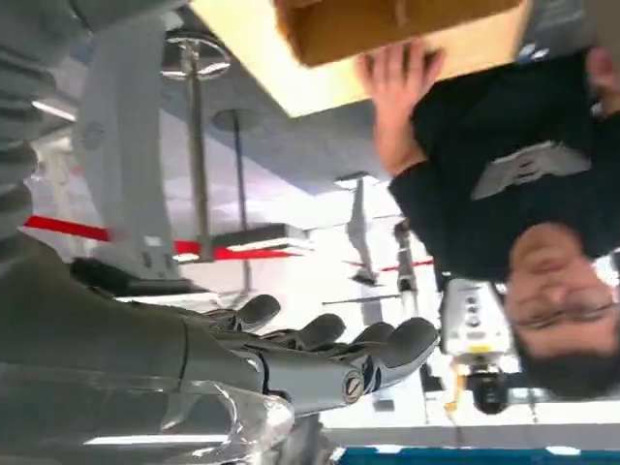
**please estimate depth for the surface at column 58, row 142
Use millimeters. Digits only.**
2408

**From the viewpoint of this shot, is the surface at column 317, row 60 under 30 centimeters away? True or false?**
False

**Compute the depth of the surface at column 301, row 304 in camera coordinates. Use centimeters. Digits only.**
492.7

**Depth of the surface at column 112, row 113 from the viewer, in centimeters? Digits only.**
133.2

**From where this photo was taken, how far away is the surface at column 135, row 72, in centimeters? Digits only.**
142.4

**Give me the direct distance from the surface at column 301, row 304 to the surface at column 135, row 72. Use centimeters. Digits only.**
380.3

